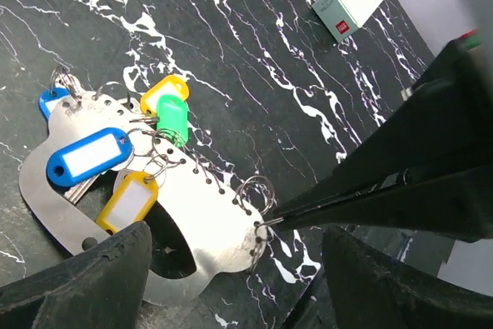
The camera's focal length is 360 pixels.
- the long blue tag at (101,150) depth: 203 mm
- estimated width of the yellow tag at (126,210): 21 mm
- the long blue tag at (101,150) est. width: 22 mm
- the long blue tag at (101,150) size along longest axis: 48 mm
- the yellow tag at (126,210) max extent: 39 mm
